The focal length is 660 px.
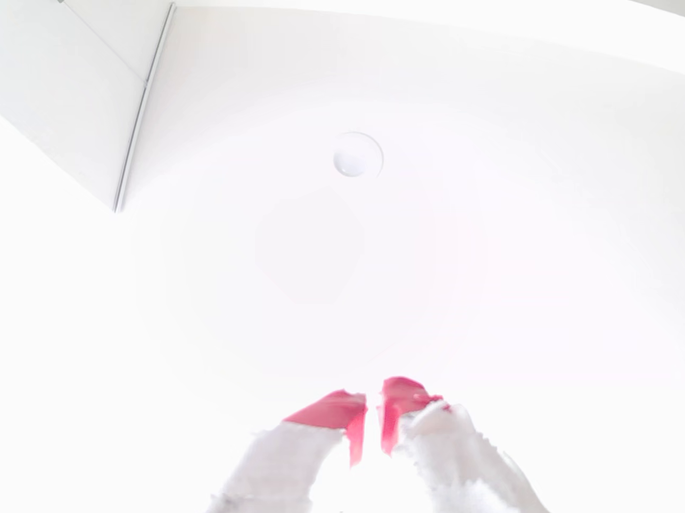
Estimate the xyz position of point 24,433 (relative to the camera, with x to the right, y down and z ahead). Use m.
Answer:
(-0.125, 0.070, 0.223)

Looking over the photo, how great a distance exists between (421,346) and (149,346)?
9.4 centimetres

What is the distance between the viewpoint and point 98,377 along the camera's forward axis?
0.729ft

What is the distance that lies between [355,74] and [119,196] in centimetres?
9.8

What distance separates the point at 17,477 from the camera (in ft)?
0.723

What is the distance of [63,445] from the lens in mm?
220

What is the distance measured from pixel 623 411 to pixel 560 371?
0.029m

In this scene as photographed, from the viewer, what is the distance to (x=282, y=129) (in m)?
0.230

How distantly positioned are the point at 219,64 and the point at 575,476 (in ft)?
0.652

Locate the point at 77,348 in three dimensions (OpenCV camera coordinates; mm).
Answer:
(-98, 34, 225)

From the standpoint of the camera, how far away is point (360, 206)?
0.223 m

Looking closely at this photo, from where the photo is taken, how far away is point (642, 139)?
0.719ft

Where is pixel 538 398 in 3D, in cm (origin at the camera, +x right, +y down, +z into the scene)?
(6.6, 4.8, 20.7)

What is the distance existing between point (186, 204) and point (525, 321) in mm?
124

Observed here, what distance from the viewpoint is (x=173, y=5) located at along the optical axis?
0.242m

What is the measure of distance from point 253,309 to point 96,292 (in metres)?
0.061

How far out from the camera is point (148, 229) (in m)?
0.229

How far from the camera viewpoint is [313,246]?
0.222 m
